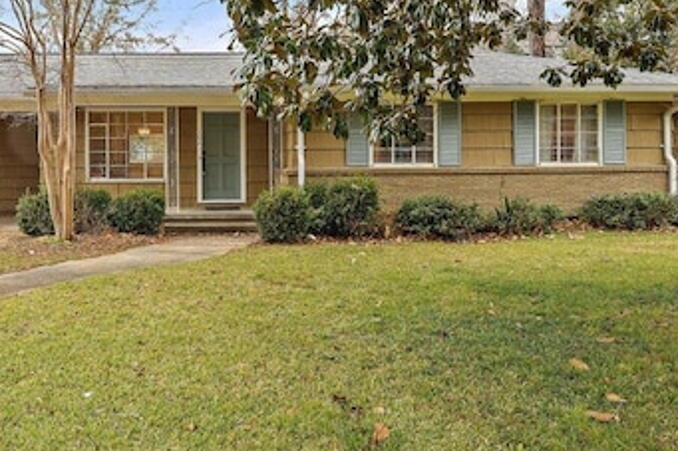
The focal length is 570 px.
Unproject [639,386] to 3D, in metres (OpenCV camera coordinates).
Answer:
(1.70, 0.92, 3.89)

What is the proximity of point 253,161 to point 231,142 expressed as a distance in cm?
65

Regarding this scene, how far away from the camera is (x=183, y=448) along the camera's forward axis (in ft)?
9.14

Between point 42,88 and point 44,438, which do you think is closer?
point 44,438

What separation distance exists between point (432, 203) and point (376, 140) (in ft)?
19.1

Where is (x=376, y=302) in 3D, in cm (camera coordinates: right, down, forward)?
(30, 70, 555)

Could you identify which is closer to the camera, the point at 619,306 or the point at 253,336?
the point at 253,336

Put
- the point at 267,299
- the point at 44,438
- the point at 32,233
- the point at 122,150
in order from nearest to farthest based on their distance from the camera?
1. the point at 44,438
2. the point at 267,299
3. the point at 32,233
4. the point at 122,150

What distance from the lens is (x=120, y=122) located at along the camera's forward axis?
11271mm

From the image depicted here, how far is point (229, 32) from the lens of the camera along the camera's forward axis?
3.90 metres

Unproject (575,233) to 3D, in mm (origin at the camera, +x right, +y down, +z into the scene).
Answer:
(3918, 70, 10885)

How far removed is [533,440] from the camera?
3172 millimetres

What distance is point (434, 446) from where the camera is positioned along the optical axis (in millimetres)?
3029

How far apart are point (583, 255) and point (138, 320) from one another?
6.17 m

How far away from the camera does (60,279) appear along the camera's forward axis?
6.06m

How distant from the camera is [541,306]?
563 cm

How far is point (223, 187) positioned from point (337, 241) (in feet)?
11.9

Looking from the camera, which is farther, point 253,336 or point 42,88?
point 42,88

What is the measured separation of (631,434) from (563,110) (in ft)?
33.3

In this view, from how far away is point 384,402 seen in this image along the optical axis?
11.4ft

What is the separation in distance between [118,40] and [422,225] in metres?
6.59

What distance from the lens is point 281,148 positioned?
11.5 meters

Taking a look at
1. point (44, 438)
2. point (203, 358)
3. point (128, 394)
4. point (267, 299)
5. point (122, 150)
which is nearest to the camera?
point (44, 438)
